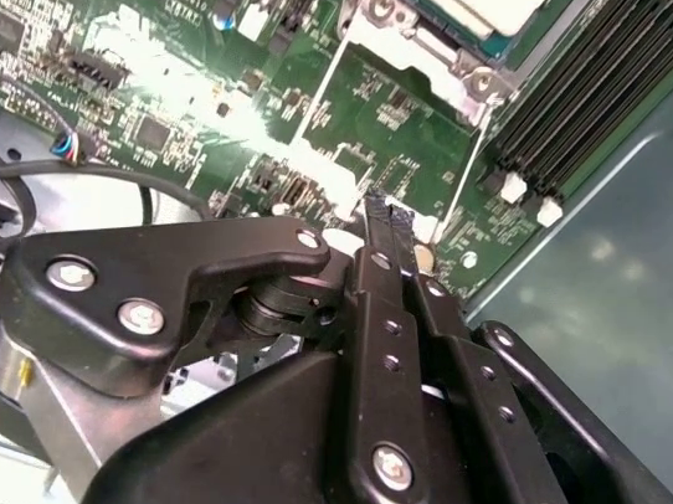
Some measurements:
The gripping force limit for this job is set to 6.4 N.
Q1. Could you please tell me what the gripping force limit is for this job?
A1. The gripping force limit is 6.4 N.

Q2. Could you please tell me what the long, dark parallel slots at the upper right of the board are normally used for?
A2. They are normally used to hold memory modules on a computer motherboard.

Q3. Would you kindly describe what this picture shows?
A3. A black robotic gripper with metal screws reaches over a green computer circuit board with chips, dark slots and some cables at the left.

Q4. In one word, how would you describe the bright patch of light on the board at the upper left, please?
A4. Overexposed

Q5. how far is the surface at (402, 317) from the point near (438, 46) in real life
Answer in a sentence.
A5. In the real scene, the point near (438, 46) and the surface at (402, 317) are separated by 11.8 cm, point to point.

